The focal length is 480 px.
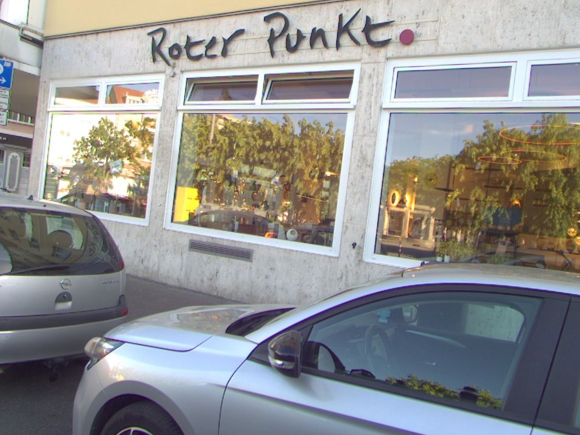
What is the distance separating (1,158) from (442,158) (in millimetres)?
23450

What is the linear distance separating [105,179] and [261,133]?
6291 millimetres

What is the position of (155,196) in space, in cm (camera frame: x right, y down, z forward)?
(-232, -34, 830)

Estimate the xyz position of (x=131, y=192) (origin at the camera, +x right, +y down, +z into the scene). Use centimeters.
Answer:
(-288, -43, 873)

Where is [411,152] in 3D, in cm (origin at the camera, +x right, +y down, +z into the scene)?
(363, -187, 1463)

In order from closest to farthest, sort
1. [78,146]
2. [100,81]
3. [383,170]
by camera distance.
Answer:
[383,170]
[100,81]
[78,146]

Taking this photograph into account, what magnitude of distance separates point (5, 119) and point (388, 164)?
5.92 m

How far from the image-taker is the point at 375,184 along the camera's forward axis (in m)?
6.46

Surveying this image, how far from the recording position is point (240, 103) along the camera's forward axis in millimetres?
7610

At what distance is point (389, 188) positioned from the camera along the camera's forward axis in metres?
6.76

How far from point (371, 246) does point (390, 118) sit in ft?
5.37

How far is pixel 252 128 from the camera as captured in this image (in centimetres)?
1545

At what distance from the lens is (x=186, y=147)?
27.6ft

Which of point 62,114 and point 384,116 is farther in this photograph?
point 62,114

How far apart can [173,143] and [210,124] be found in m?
6.63

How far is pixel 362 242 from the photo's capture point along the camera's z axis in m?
6.45

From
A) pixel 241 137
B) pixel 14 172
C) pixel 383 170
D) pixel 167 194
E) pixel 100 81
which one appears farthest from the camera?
pixel 14 172

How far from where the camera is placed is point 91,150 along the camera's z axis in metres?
11.0

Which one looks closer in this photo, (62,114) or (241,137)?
(62,114)

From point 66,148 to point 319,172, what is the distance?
244 inches

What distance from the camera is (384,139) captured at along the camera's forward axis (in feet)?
21.1

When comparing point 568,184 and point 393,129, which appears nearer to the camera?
point 393,129

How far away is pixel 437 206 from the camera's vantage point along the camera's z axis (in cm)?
1134
